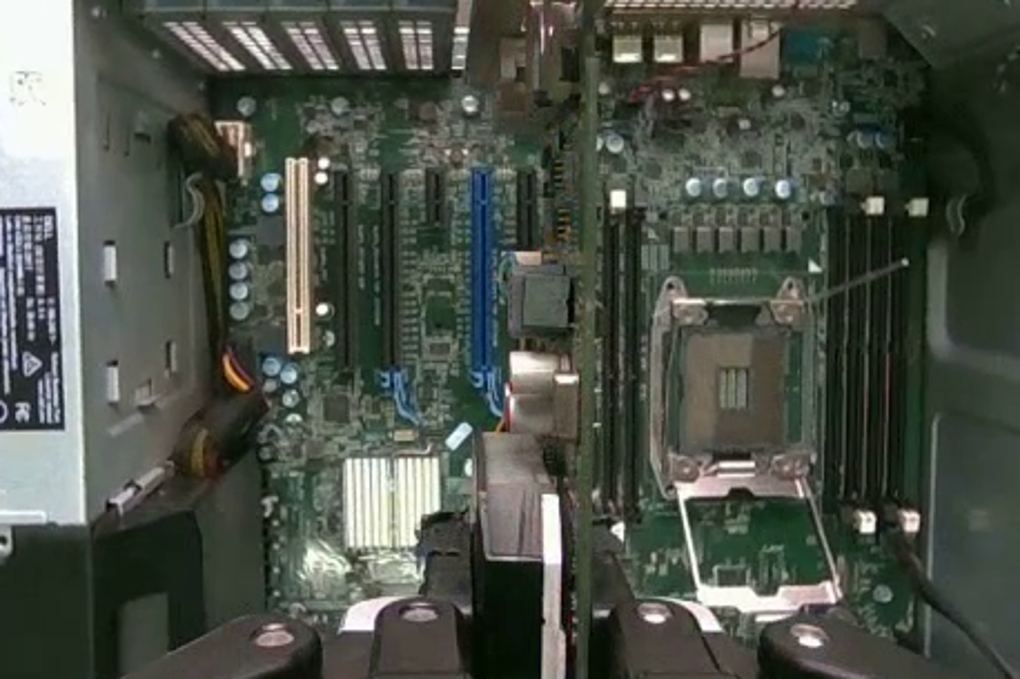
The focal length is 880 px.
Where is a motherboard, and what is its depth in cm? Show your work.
Position in the image: (397, 223)
Opposite edges: (251, 348), (919, 327)
Size in the image = √((919 − 251)² + (348 − 327)²) = 668 px
True size ≈ 30.8 cm
Depth = focal length × true size ÷ size in the image = 880 × 30.8 ÷ 668 = 40.6 cm
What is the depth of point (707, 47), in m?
0.37
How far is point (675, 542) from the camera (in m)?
0.41
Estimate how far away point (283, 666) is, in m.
0.10
